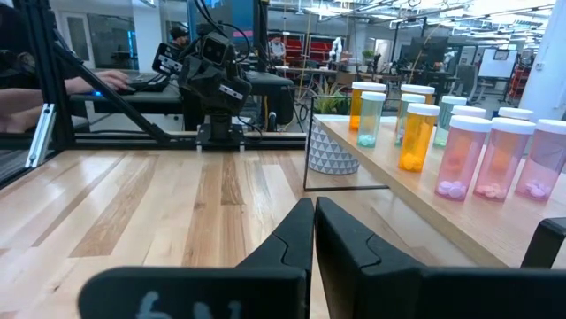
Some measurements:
In the gripper's frame, what is the left/right and up/down move toward the round white cap located at x=469, y=123? Answer in inches. Leave out the unit. Positive means right and up.
(+4.6, +0.4)
What is the projected distance from the fingertips to the round white cap located at x=469, y=123 along the approach direction? Answer in inches. Leave out the unit.
4.0
